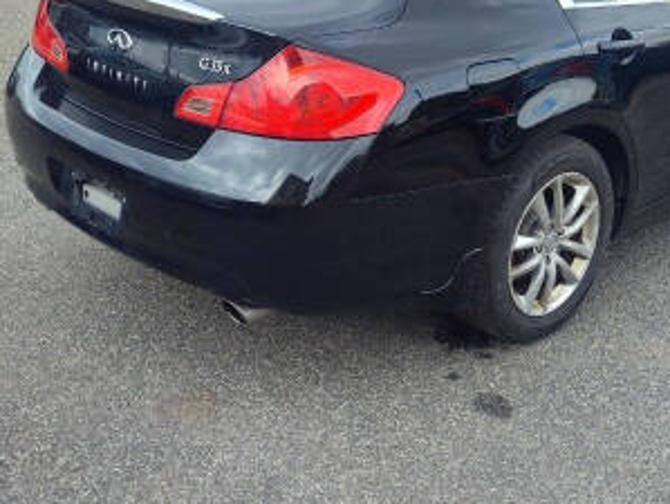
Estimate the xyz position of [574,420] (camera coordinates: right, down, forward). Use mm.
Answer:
(733, 514, 3152)

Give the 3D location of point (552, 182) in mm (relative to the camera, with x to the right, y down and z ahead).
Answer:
(717, -229, 3381)

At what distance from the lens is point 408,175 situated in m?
2.96

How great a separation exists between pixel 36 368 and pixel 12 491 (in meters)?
0.65

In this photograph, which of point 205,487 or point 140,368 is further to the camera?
point 140,368

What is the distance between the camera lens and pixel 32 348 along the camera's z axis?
3.56 metres

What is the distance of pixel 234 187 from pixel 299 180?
187 millimetres

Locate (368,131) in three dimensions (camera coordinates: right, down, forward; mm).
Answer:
(93, -333, 2851)

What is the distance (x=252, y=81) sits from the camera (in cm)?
287

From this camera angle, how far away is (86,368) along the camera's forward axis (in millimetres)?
3430

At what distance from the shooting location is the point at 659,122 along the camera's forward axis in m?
3.72

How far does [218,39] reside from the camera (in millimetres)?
2926

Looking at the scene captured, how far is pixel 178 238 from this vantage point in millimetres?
3045

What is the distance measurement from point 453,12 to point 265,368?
1.29 m

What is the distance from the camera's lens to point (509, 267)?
11.0 feet

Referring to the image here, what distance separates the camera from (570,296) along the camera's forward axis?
11.9 ft

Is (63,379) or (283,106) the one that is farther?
(63,379)

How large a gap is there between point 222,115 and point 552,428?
1340mm

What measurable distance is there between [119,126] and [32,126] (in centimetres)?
46

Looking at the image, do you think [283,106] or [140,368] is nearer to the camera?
[283,106]

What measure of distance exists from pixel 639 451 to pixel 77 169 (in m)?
1.92
